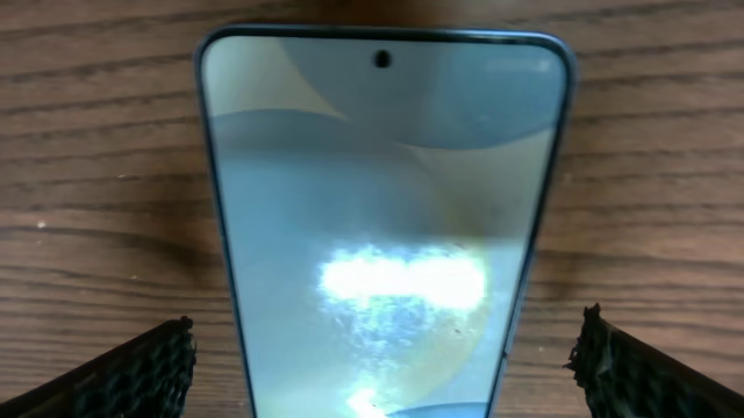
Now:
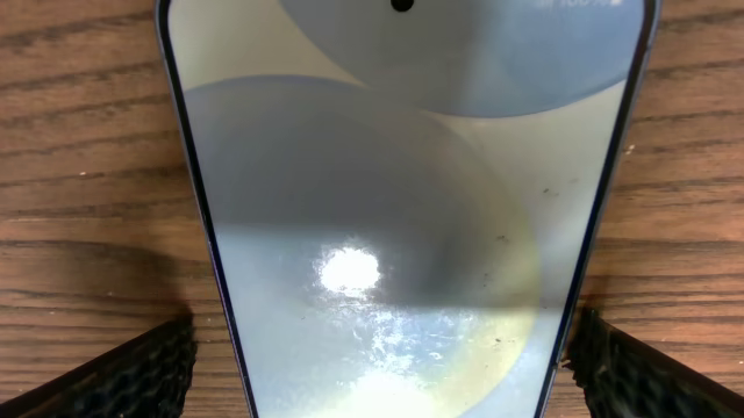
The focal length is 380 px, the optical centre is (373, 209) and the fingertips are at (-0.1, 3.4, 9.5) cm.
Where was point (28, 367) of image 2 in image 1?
[57, 338]
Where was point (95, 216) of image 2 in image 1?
[128, 211]
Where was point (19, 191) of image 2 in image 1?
[68, 187]
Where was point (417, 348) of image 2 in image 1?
[390, 335]
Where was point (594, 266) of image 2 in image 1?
[540, 273]
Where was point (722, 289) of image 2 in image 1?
[648, 298]
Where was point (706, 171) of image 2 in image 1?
[629, 199]
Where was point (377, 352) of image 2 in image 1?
[356, 337]
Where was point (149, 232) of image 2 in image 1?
[172, 227]
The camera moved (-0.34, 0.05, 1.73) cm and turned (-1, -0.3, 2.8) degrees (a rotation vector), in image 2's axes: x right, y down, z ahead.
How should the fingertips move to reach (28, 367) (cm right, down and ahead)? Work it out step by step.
Match in image 1: (57, 338)
Lens distortion: small
Without the rotation = (57, 338) rotated by (1, 0.3, -2.8) degrees = (69, 345)
Parallax in x = 69 - 28 = 41 px
Pixels from centre = 69 - 373 = -304 px
Depth = (focal length * move right - pixels from centre * move ahead) / parallax = (380 * (-0.34) - (-304) * 1.73) / 41 = (-129.2 - (-525.92)) / 41 = 396.72 / 41 = 9.7 cm
Right of the camera = (x - centre x) * depth / focal length = (28 - 373) * 9.7 / 380 = -8.8 cm
Down from the camera = (y - centre y) * depth / focal length = (367 - 209) * 9.7 / 380 = 4.0 cm
Offset = (right, down, depth) - fingertips = (-8.8, 4.0, 9.7) - (-0.1, 3.4, 9.5) = (-8.7, 0.6, 0.2) cm
Would closing now pinch that exact spot? no
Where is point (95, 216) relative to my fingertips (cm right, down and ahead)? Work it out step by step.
Match in image 1: (128, 211)
Lens distortion: small
Without the rotation = (128, 211) rotated by (1, 0.3, -2.8) degrees = (131, 216)
Parallax in x = 131 - 95 = 36 px
Pixels from centre = 131 - 373 = -242 px
Depth = (focal length * move right - pixels from centre * move ahead) / parallax = (380 * (-0.34) - (-242) * 1.73) / 36 = (-129.2 - (-418.66)) / 36 = 289.46 / 36 = 8.0 cm
Right of the camera = (x - centre x) * depth / focal length = (95 - 373) * 8.0 / 380 = -5.9 cm
Down from the camera = (y - centre y) * depth / focal length = (216 - 209) * 8.0 / 380 = 0.1 cm
Offset = (right, down, depth) - fingertips = (-5.9, 0.1, 8.0) - (-0.1, 3.4, 9.5) = (-5.8, -3.3, -1.5) cm
Would closing now pinch that exact spot? no
